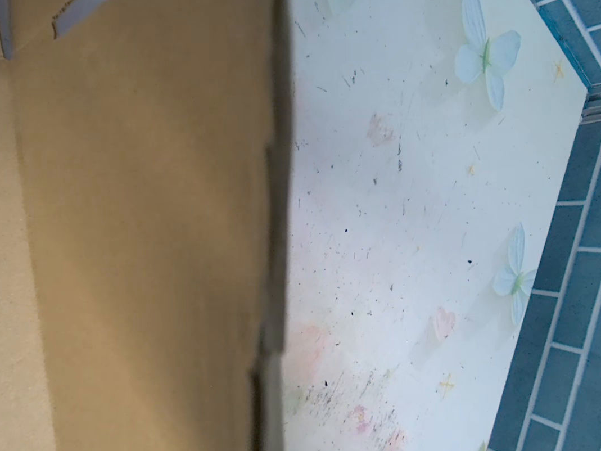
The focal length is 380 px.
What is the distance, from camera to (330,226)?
1.016ft

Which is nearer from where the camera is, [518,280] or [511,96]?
[511,96]

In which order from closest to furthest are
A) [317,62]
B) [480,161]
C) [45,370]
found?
1. [45,370]
2. [317,62]
3. [480,161]

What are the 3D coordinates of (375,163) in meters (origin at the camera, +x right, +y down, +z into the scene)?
(0.062, -0.046, 0.335)

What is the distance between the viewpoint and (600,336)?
48.4 cm

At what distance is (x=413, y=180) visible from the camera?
1.194 ft

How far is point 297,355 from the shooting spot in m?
0.294

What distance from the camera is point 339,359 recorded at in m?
0.319

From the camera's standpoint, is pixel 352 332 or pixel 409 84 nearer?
pixel 352 332

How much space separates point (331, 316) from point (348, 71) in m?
0.182

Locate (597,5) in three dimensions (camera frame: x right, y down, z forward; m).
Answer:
(0.330, -0.226, 0.483)

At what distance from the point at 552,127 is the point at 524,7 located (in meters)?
0.135

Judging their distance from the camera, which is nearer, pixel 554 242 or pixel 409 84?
pixel 409 84

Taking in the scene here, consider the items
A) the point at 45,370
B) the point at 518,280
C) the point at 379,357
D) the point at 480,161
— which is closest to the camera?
the point at 45,370

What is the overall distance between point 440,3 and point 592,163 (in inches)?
14.39

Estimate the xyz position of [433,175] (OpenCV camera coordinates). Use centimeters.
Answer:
(12.4, -4.2, 38.0)

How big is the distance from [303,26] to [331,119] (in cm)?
6.4

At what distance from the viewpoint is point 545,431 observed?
0.482 meters

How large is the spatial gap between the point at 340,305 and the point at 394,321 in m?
0.070

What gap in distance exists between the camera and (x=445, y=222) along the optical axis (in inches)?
15.47

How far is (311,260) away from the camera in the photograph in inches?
11.78

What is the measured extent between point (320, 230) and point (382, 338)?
118 millimetres

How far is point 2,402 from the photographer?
0.180 m
